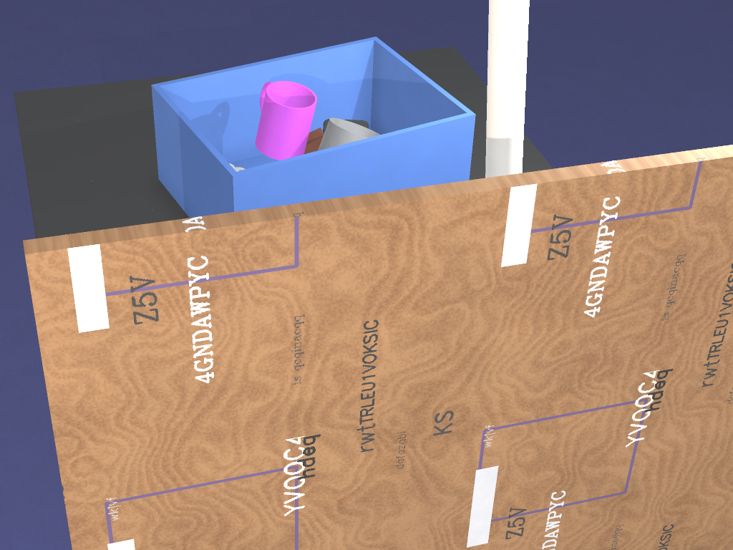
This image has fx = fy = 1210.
[request] Of the two, pixel column 212, row 69 and the mug @ column 285, row 119, which one is farther back?
Options: pixel column 212, row 69 | the mug @ column 285, row 119
[reply] pixel column 212, row 69
[request] For pixel column 3, row 363 and pixel column 330, row 92, whose distance to the camera is larger?
Options: pixel column 330, row 92 | pixel column 3, row 363
[reply] pixel column 3, row 363
[request] Determine the distance from pixel column 212, row 69 to the mug @ column 285, row 119.
Options: 1.92 m | 0.88 m
[reply] 1.92 m
[request] Can you tell how far pixel column 219, row 116 is from the camera?
Options: 7.49 m | 1.95 m | 3.82 m | 1.00 m
[reply] 1.95 m
[request] Straight-line distance, pixel column 219, row 116 to pixel column 316, row 81?
Options: 0.38 m | 0.08 m | 0.18 m | 0.80 m
[reply] 0.18 m
[request] How far is pixel column 89, row 467 away from pixel column 3, row 363?
Options: 0.89 m | 0.53 m | 2.59 m | 1.52 m
[reply] 1.52 m
[request] How much farther into the scene does pixel column 316, row 81 lie than pixel column 89, row 467?
Options: 0.57 m | 0.90 m | 1.43 m | 2.26 m
[reply] 0.90 m
